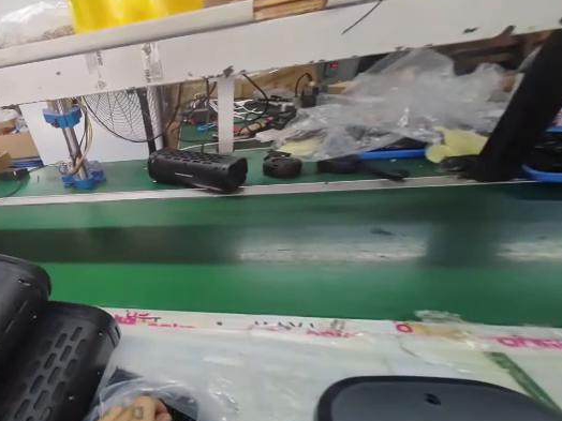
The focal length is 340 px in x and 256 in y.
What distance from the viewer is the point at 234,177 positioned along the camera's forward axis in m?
0.822

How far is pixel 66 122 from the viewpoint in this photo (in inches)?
26.60

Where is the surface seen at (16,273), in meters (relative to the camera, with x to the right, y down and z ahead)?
(-0.253, 0.090, 0.279)

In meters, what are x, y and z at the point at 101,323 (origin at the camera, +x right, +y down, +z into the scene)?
(-0.188, 0.177, 0.352)

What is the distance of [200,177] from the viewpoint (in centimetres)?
81.1

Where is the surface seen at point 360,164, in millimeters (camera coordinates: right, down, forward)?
(168, -144, 987)

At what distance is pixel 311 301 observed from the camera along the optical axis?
1241 millimetres

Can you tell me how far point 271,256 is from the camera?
0.655m

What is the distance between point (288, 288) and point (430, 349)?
765 millimetres

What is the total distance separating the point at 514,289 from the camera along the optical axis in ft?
4.959

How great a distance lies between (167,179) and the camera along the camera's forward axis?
82.9cm

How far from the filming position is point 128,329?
16.99 inches

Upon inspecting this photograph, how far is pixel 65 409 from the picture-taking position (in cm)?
26.9
